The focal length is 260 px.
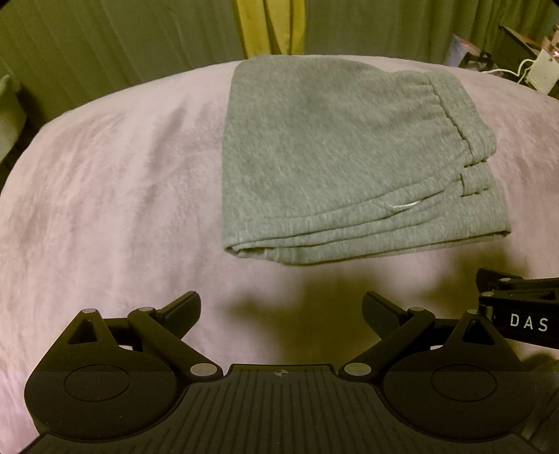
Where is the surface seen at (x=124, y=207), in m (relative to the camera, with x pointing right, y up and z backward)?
(-0.219, 0.034, -0.315)

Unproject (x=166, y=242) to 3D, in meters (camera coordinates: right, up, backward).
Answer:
(-0.139, -0.012, -0.292)

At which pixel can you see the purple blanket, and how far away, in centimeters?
(115, 196), 32.7 centimeters

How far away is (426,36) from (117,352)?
1519mm

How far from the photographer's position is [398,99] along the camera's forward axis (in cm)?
28.3

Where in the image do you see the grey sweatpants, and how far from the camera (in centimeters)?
(335, 164), 27.7 centimeters

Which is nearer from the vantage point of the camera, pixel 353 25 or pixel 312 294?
pixel 312 294

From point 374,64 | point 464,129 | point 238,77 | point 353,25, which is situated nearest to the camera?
point 464,129

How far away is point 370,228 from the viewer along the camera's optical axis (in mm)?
250

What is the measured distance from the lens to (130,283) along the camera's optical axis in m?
0.28

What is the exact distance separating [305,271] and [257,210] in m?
0.09

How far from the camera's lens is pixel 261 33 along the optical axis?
890 millimetres

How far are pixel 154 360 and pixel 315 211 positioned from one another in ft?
0.66

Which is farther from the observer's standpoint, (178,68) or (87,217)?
(178,68)

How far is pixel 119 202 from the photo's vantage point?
321mm

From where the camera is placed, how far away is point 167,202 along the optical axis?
1.027 feet

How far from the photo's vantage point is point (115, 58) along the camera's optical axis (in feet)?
2.91

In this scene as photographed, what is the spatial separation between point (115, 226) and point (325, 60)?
0.36 meters

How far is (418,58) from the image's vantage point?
1015 mm
